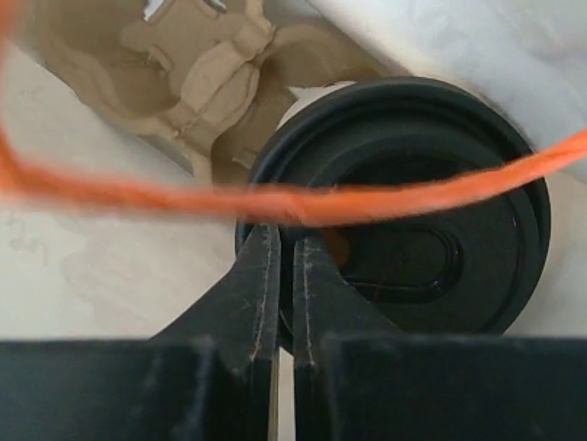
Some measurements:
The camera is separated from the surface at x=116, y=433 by thirty-two millimetres.
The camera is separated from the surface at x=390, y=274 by one hundred forty-nine millimetres.
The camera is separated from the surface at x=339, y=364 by thirty-five millimetres.
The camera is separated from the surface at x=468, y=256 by one hundred forty-three millimetres.
